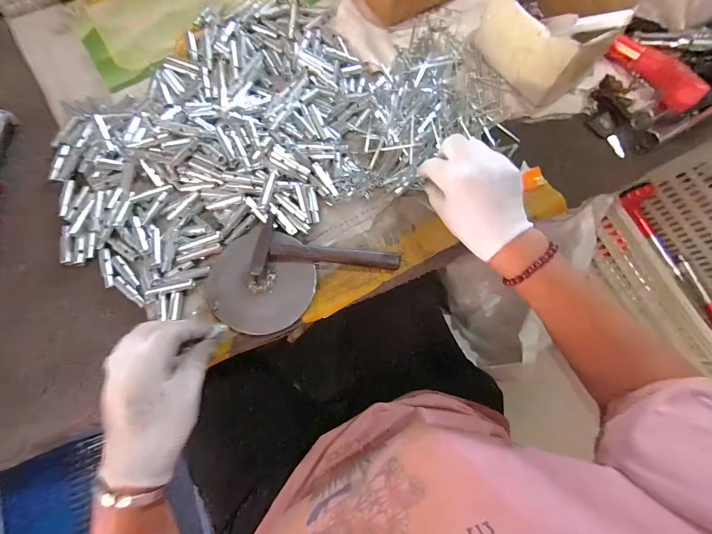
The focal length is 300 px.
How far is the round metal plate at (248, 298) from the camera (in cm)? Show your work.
Edge pixels: (216, 257), (300, 318)
Real size ≈ 12.6 cm
Size in pixels = √((300 - 216)² + (318 - 257)²) = 104 px
Depth = focal length × real size / size in pixels = 300 × 12.6 / 104 = 36.3 cm
